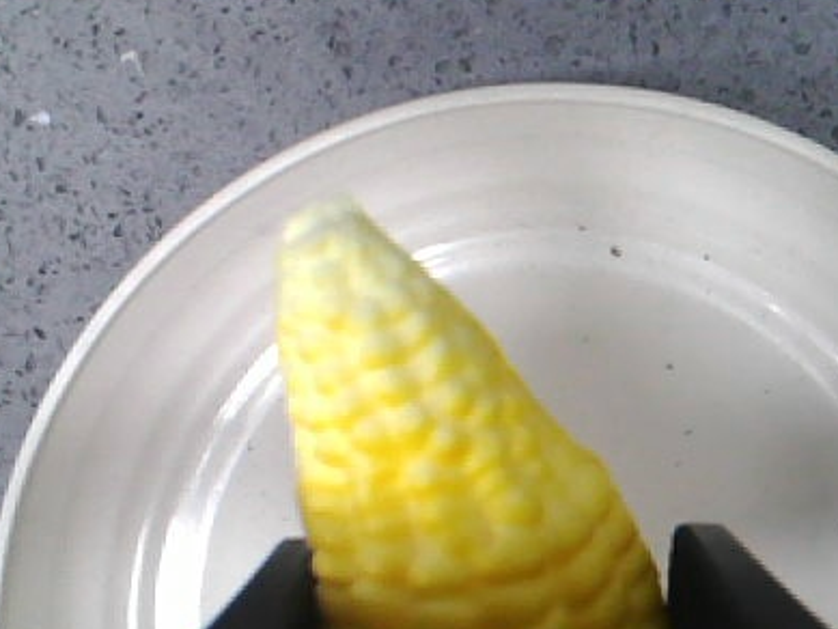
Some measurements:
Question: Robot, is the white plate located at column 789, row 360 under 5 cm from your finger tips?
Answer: no

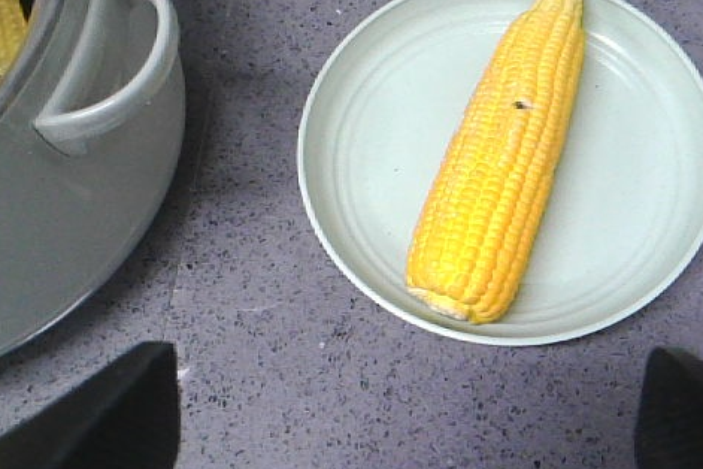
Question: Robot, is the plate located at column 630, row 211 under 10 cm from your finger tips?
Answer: no

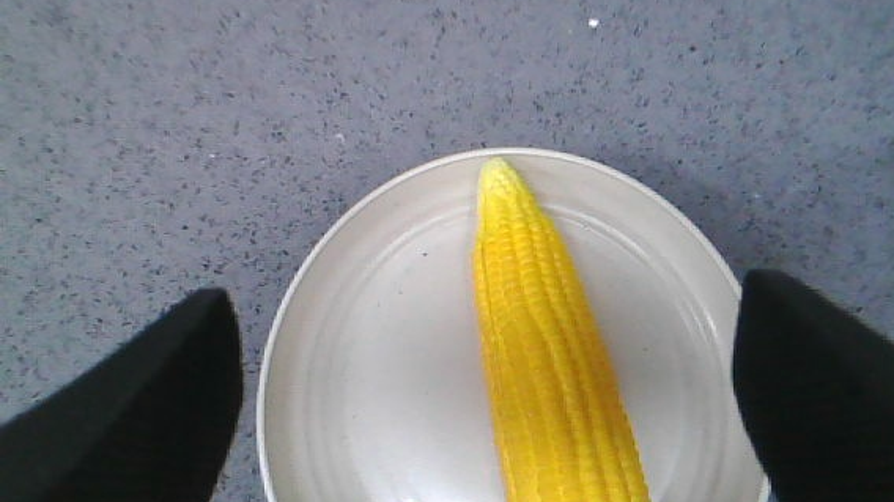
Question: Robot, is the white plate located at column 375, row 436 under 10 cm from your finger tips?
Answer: no

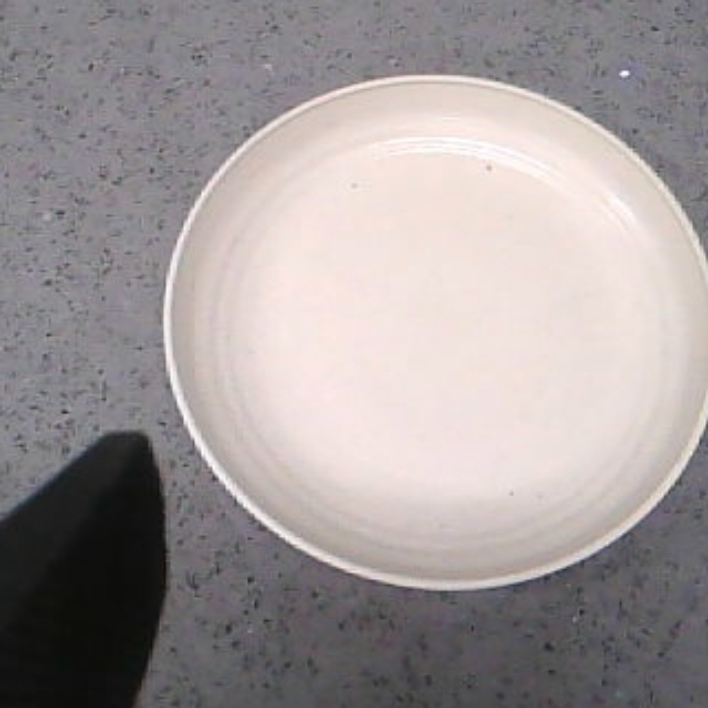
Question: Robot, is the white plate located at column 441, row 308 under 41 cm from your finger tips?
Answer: yes

